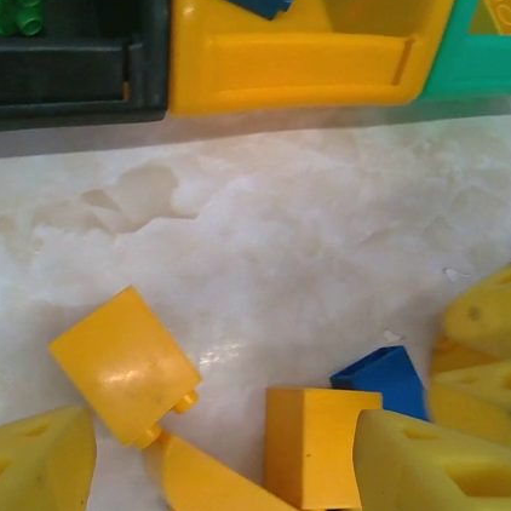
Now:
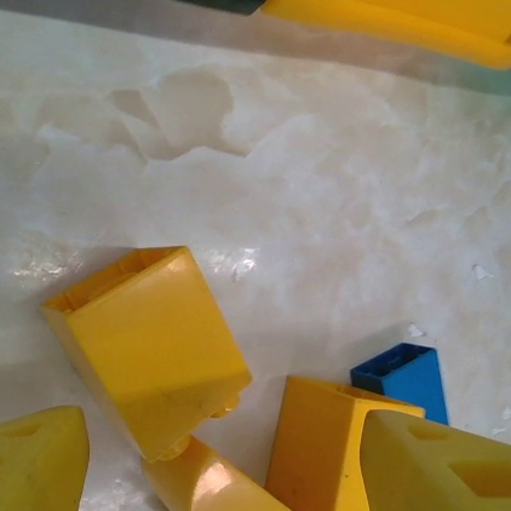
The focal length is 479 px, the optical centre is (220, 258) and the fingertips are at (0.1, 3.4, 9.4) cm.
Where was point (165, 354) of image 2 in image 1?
[124, 363]
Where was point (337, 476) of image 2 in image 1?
[301, 457]
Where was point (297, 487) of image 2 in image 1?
[279, 477]
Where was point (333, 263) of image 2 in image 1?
[292, 288]
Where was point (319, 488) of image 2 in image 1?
[292, 472]
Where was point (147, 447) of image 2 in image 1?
[121, 434]
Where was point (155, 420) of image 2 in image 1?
[124, 413]
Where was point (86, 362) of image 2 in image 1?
[69, 378]
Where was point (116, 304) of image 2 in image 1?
[81, 331]
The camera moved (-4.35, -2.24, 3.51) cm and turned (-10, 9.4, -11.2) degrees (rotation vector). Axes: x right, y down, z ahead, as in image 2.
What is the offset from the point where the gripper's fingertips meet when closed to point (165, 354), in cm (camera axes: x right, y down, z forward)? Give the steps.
In image 1: (124, 363)
Lens distortion: small
With the camera's turn undone = (124, 363) rotated by (10, -9.4, 11.2) degrees = (30, 252)
Shift in x = 30 - 165 = -135 px
Pixels from centre = 30 - 220 = -190 px
Depth = (focal length · move right - pixels from centre · move ahead) / shift = (479 · (-4.35) - (-190) · 3.51) / (-135) = (-2083.65 - (-666.9)) / (-135) = -1416.75 / (-135) = 10.5 cm
Right of the camera = (x - centre x) · depth / focal length = (165 - 220) · 10.5 / 479 = -1.2 cm
Down from the camera = (y - centre y) · depth / focal length = (354 - 258) · 10.5 / 479 = 2.1 cm
Offset = (right, down, depth) - fingertips = (-1.2, 2.1, 10.5) - (0.1, 3.4, 9.4) = (-1.3, -1.3, 1.1) cm
Between the fingers? no
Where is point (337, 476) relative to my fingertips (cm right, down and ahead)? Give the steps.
In image 1: (301, 457)
Lens distortion: small
With the camera's turn undone = (301, 457) rotated by (10, -9.4, 11.2) degrees = (190, 367)
Shift in x = 190 - 337 = -147 px
Pixels from centre = 190 - 220 = -30 px
Depth = (focal length · move right - pixels from centre · move ahead) / shift = (479 · (-4.35) - (-30) · 3.51) / (-147) = (-2083.65 - (-105.3)) / (-147) = -1978.35 / (-147) = 13.5 cm
Right of the camera = (x - centre x) · depth / focal length = (337 - 220) · 13.5 / 479 = 3.3 cm
Down from the camera = (y - centre y) · depth / focal length = (476 - 258) · 13.5 / 479 = 6.1 cm
Offset = (right, down, depth) - fingertips = (3.3, 6.1, 13.5) - (0.1, 3.4, 9.4) = (3.2, 2.7, 4.1) cm
Between the fingers? no
